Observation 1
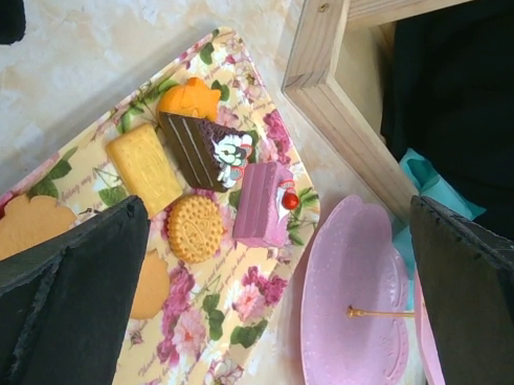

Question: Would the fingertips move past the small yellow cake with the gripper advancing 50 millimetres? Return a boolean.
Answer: False

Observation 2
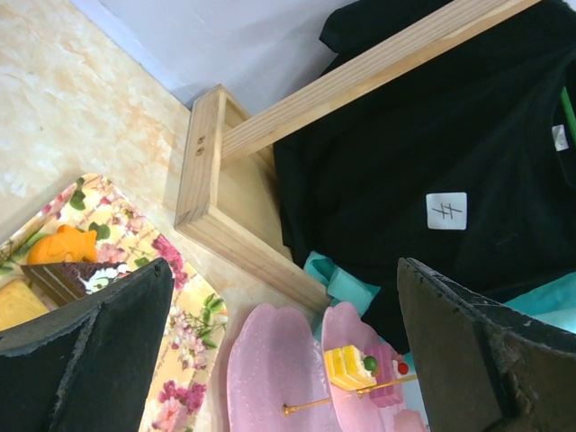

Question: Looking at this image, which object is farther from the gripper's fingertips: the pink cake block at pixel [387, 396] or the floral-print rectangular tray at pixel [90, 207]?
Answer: The pink cake block.

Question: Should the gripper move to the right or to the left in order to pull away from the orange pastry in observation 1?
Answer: Right.

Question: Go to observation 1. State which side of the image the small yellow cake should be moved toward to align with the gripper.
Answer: Right.

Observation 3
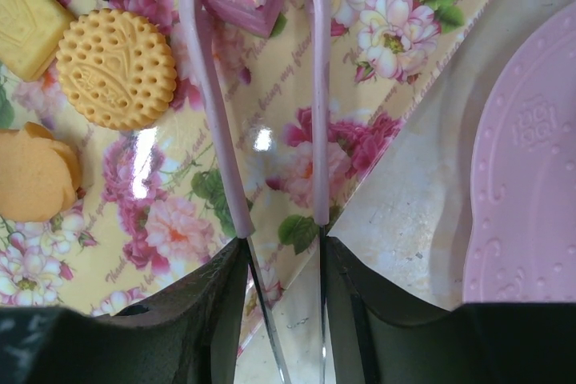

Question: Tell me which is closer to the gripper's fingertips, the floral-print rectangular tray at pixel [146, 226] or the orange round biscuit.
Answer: The floral-print rectangular tray.

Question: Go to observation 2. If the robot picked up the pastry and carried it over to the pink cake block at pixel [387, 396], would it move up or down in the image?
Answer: Down.

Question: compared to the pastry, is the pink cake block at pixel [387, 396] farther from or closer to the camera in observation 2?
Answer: Farther.

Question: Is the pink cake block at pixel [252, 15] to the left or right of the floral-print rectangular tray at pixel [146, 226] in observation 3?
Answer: Right.

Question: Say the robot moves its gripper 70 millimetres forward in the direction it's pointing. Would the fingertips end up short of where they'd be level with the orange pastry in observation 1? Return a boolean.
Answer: True

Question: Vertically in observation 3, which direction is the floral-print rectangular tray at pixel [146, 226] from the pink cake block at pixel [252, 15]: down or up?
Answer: Down.

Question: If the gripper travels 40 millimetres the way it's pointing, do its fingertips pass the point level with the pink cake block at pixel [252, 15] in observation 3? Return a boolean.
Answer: False

